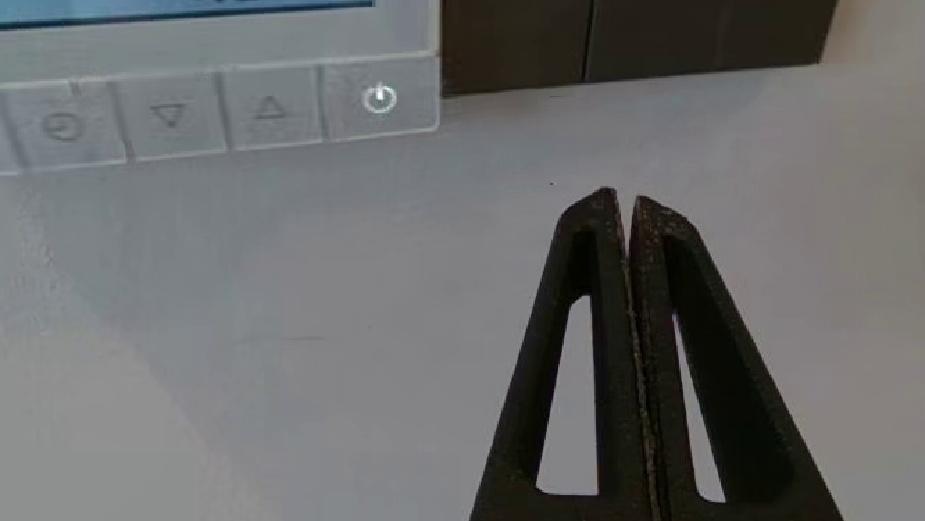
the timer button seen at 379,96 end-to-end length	21 mm.
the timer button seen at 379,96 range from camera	163 mm.
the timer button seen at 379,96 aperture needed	14 mm.
